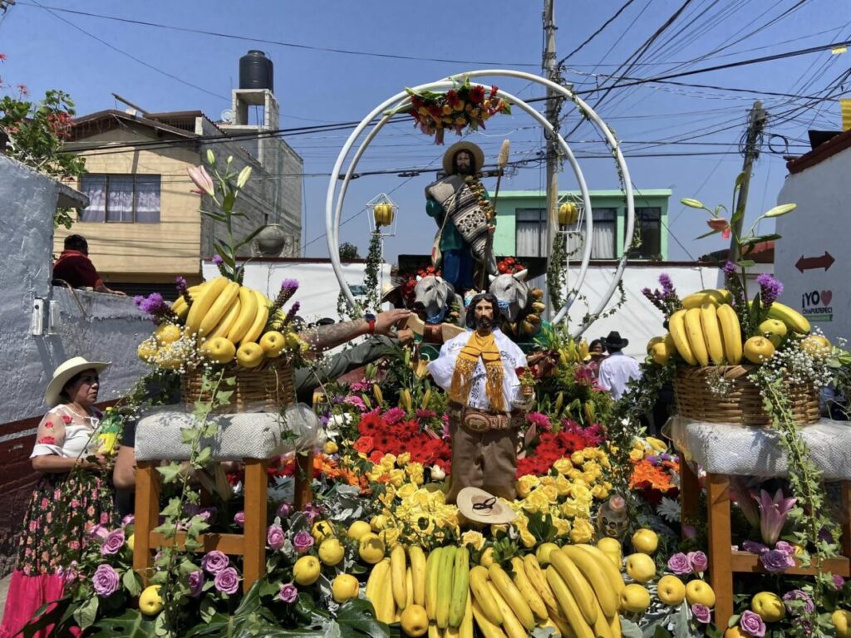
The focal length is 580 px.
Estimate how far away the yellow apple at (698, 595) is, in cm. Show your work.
Opposite edges: (685, 594), (715, 594)
Physical size ≈ 12.8 cm
Size in pixels = 715 − 685 = 30 px
Depth = focal length × physical size ÷ size in pixels = 580 × 12.8 ÷ 30 = 247.5 cm
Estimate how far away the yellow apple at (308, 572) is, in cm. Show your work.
Opposite edges: (306, 555), (306, 586)
Physical size ≈ 14.1 cm
Size in pixels = 586 − 555 = 31 px
Depth = focal length × physical size ÷ size in pixels = 580 × 14.1 ÷ 31 = 263.8 cm
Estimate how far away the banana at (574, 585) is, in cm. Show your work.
Opposite edges: (553, 549), (596, 619)
Physical size ≈ 36.3 cm
Size in pixels = √((596 − 553)² + (619 − 549)²) = 82 px
Depth = focal length × physical size ÷ size in pixels = 580 × 36.3 ÷ 82 = 256.8 cm
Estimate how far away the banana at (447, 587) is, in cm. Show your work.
Opposite edges: (449, 545), (439, 628)
Physical size ≈ 37.3 cm
Size in pixels = √((449 − 439)² + (628 − 545)²) = 84 px
Depth = focal length × physical size ÷ size in pixels = 580 × 37.3 ÷ 84 = 257.5 cm
